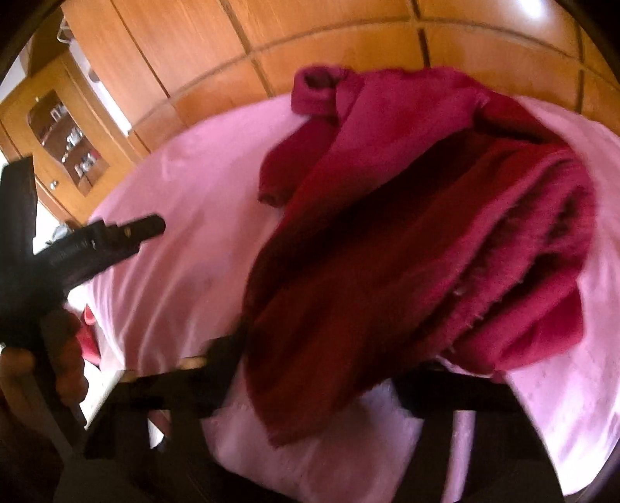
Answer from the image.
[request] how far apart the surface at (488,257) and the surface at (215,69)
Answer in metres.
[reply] About 0.82 metres.
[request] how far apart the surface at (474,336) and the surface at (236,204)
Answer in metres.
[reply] About 0.28 metres.
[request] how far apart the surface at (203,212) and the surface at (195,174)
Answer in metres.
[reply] About 0.13 metres.
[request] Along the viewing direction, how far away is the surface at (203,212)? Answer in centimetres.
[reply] It's roughly 30 centimetres from the lens.
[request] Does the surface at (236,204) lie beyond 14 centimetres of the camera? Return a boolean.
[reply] True
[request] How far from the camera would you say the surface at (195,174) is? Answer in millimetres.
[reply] Depth: 372 millimetres.
